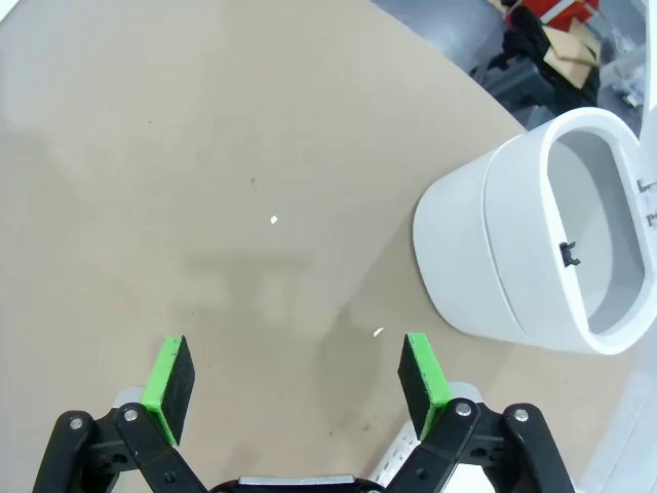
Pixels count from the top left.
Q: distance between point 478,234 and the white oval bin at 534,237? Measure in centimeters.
approximately 4.4 centimeters
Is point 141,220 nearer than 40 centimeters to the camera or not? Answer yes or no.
yes
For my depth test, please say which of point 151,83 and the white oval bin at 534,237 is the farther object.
point 151,83
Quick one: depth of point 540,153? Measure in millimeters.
approximately 146 millimeters
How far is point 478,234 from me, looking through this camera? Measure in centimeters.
approximately 19.5 centimeters
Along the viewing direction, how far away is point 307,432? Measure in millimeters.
approximately 242 millimeters
